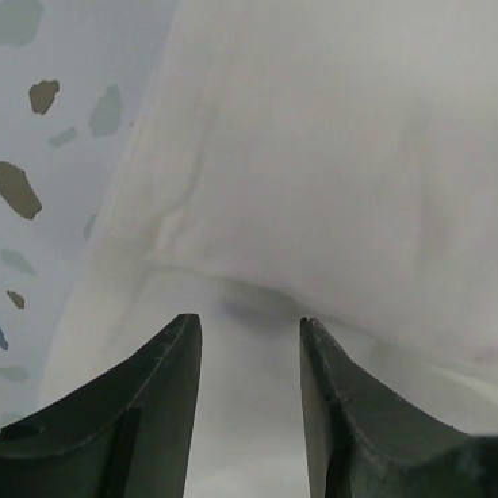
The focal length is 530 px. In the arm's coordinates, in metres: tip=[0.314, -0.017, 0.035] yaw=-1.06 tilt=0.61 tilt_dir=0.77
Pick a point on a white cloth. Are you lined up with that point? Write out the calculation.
White cloth: at (421, 123)
Spot straight below the gripper: (264, 300)
Gap right in the image ≈ 0.045 m
Gap up in the image ≈ 0.056 m
Image right, in the arm's axes = (cos(yaw), sin(yaw)) = (cos(-1.06), sin(-1.06)) = (0.489, -0.872)
Image up, in the arm's axes = (-sin(yaw), cos(yaw)) = (0.872, 0.489)
Move = gap right × image right + gap up × image up = 0.045 × (0.489, -0.872) + 0.056 × (0.872, 0.489) = (0.071, -0.012) m
Target = tip + move = (0.314, -0.017) + (0.071, -0.012) = (0.385, -0.029) m
Distance to move = √(0.071² + (-0.012)²) = 0.072 m
Lined up (within 0.02 m)? 0.072 ≥ 0.02, so no
